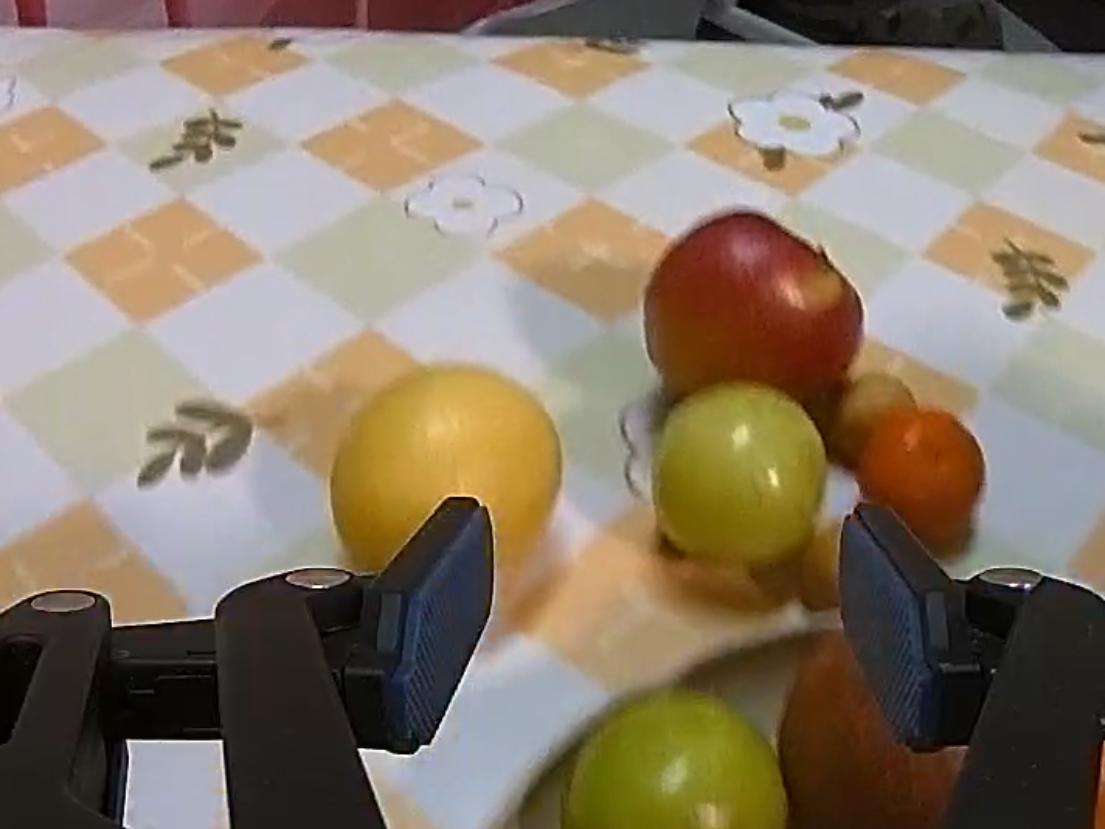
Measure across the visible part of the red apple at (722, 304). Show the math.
Actual size ~ 6.0 cm
Edges: (644, 304), (860, 306)
Apparent size = sqrt((860 - 644)**2 + (306 - 304)**2) = 216 px
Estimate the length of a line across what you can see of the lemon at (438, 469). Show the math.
Actual size ~ 5.5 cm
Edges: (334, 462), (560, 478)
Apparent size = sqrt((560 - 334)**2 + (478 - 462)**2) = 227 px
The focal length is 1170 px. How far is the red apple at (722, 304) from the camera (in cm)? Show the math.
Distance from the camera = focal length * actual size / apparent size = 1170 * 6.0 / 216 = 32.5 cm
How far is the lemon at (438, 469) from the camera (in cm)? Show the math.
Distance from the camera = focal length * actual size / apparent size = 1170 * 5.5 / 227 = 28.3 cm
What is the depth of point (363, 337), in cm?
36.4
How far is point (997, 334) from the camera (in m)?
0.395
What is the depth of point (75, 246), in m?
0.385
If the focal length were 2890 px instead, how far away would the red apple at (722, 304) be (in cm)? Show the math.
Distance from the camera = focal length * actual size / apparent size = 2890 * 6.0 / 216 = 80.3 cm
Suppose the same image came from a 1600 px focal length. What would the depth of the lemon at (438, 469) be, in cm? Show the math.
Distance from the camera = focal length * actual size / apparent size = 1600 * 5.5 / 227 = 38.8 cm
